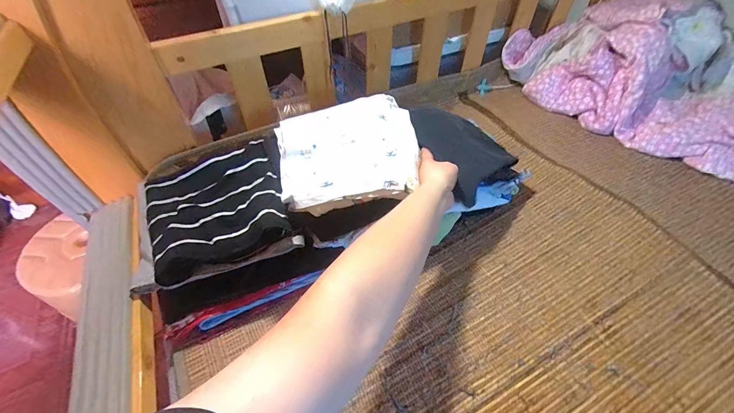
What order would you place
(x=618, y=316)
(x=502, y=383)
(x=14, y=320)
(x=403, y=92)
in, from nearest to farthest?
(x=502, y=383) → (x=618, y=316) → (x=403, y=92) → (x=14, y=320)

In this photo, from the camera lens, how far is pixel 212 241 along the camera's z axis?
42.3 cm

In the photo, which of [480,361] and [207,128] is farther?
[207,128]

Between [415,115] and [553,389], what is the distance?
0.452 metres

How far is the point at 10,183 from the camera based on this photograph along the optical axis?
40.77 inches

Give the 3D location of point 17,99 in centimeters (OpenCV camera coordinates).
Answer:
(-42.4, -13.0, 38.2)

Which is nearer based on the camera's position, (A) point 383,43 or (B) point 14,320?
(A) point 383,43

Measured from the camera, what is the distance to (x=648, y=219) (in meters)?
0.535

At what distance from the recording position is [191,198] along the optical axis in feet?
1.542

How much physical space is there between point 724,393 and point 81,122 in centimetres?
97.9

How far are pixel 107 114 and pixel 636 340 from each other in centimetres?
83.1

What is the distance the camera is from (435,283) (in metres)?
0.503

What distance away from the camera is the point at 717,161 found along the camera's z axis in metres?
0.631

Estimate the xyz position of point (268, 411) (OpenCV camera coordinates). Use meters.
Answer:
(-0.057, 0.119, 0.183)

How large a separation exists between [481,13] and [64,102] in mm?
783

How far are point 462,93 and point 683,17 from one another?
0.477 metres

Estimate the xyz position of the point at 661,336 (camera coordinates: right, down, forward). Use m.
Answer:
(0.407, 0.181, 0.436)

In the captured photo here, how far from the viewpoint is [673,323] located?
1.457 feet

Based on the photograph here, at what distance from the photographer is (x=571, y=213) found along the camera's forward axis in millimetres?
569

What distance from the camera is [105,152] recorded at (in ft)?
1.917

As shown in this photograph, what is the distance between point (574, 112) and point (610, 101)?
0.069 metres

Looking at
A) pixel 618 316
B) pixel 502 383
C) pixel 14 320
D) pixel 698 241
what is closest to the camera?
pixel 502 383

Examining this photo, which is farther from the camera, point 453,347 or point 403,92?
point 403,92
